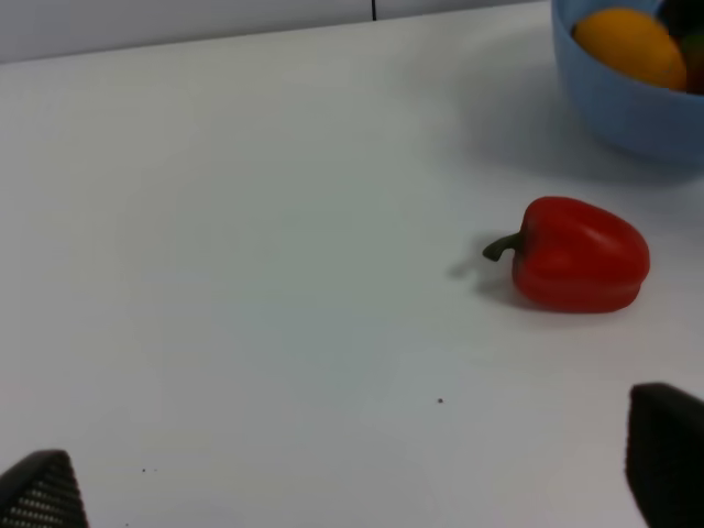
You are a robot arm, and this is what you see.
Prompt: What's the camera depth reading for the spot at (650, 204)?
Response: It's roughly 516 millimetres from the lens.

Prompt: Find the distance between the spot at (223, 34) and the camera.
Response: The depth is 707 millimetres.

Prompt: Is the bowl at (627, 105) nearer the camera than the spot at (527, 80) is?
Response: yes

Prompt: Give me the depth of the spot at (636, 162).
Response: Depth: 546 millimetres.

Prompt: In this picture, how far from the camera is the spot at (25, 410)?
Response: The spot at (25, 410) sits about 427 millimetres away.

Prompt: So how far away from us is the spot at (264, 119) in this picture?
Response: It's roughly 608 millimetres from the lens.

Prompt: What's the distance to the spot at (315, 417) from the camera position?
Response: Roughly 414 millimetres.

